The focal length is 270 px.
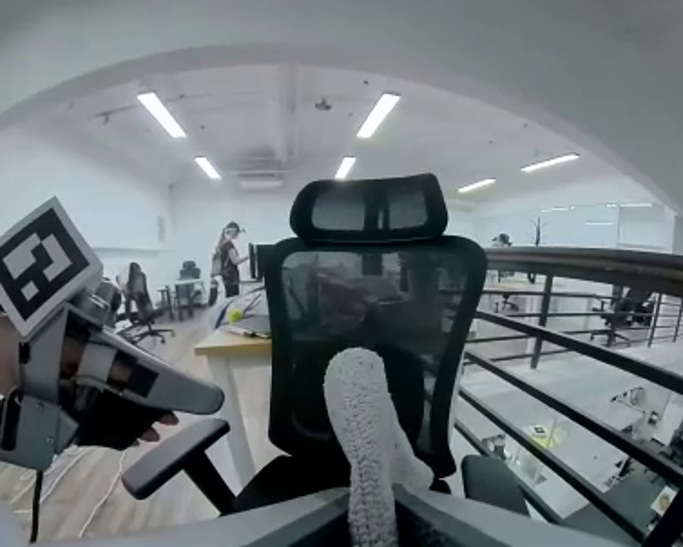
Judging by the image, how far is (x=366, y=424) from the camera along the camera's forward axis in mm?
92

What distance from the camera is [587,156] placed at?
133.06 inches

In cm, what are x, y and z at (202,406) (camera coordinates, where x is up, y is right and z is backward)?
(-9.5, -11.1, -18.5)

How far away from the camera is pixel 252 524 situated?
2.27 inches

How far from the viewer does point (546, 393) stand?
57.9cm

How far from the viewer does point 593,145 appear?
6.240 feet

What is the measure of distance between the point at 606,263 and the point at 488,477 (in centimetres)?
51.5

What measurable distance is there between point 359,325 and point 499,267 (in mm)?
548

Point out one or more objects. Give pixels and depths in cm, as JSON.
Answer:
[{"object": "chair", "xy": [372, 312], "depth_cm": 60.0}, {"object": "cloth", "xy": [366, 450], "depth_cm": 8.4}]

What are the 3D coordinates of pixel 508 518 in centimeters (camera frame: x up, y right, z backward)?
(-6.9, 4.8, -4.8)

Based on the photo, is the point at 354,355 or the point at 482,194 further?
the point at 482,194

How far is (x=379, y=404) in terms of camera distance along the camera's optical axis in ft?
0.325

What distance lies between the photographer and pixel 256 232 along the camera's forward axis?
5867 mm

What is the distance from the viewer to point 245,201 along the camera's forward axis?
5947mm

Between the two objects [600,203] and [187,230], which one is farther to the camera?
[187,230]

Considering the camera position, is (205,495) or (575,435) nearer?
(205,495)

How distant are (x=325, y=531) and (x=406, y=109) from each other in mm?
4313

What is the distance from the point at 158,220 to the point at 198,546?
6692 mm
